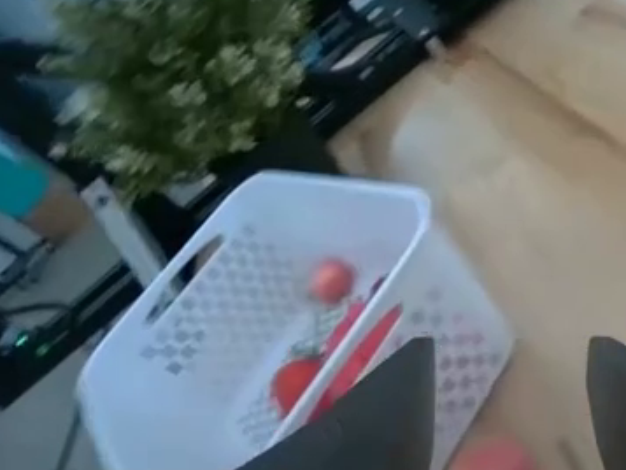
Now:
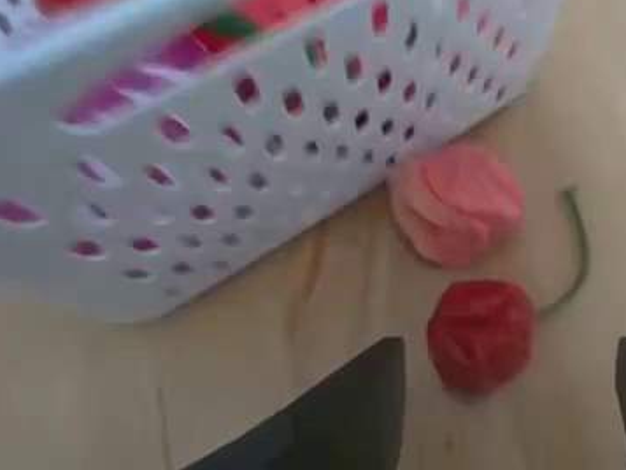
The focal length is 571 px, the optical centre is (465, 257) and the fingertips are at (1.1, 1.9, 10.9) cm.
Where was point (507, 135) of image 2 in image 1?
[515, 386]
